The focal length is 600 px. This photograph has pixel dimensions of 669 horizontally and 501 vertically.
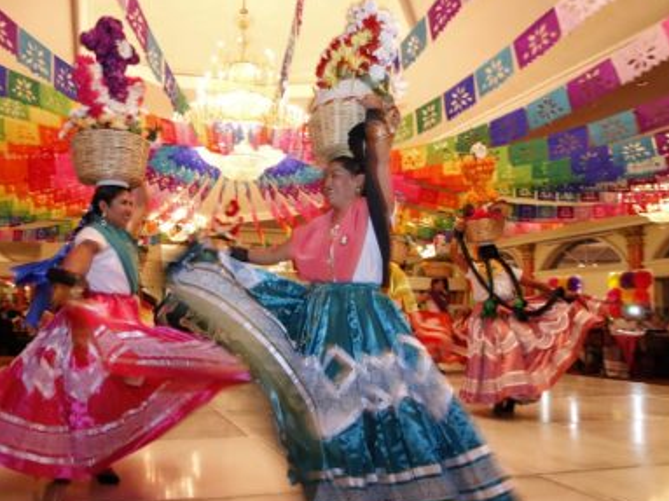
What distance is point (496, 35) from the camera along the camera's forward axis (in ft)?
22.5

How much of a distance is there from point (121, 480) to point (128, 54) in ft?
5.98

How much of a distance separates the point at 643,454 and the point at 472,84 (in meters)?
2.36

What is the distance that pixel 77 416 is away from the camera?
2.06 meters

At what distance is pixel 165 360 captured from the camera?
6.08 feet

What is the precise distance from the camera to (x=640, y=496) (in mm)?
2320

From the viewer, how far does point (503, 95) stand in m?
8.28

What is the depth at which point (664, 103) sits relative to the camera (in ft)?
12.6

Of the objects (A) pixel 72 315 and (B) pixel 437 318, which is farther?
(B) pixel 437 318

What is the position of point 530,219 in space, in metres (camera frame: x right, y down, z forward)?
(2.32, -0.37, 7.50)

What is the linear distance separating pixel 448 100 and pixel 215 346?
9.86 ft

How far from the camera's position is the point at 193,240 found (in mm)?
1840

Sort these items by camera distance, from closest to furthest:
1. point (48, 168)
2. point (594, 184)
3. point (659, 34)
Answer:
point (659, 34) → point (48, 168) → point (594, 184)

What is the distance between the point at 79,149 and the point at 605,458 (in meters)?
2.77

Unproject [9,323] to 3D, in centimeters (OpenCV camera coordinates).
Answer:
(-675, 152, 1168)

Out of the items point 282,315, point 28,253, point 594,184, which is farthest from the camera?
point 28,253

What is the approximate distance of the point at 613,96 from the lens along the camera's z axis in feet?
26.5

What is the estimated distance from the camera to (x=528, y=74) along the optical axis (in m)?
7.65

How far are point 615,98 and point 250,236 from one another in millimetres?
9157

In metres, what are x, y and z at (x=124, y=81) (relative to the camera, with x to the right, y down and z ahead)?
(-0.90, -0.72, 2.48)

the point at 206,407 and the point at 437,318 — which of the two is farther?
the point at 437,318

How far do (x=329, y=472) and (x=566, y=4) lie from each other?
2.74m

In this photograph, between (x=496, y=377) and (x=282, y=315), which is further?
(x=496, y=377)
